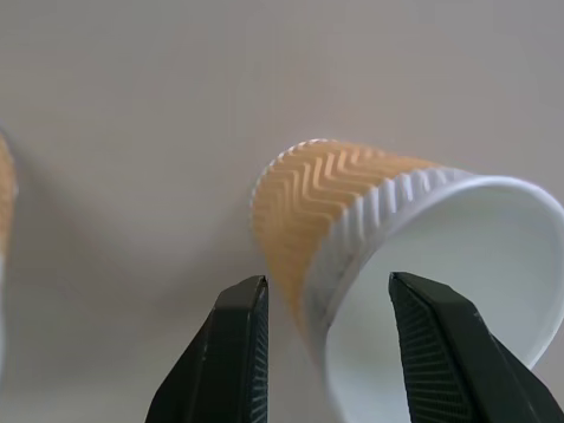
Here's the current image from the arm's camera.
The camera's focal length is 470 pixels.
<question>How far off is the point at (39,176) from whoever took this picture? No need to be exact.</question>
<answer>approximately 6 in</answer>
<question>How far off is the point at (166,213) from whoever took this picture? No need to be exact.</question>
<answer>approximately 7 in</answer>
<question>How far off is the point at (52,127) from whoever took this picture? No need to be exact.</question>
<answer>approximately 6 in</answer>
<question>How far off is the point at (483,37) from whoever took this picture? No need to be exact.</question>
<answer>approximately 8 in</answer>
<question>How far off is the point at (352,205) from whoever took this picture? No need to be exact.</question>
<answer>approximately 4 in</answer>
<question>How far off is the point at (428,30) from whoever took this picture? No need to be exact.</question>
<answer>approximately 8 in</answer>
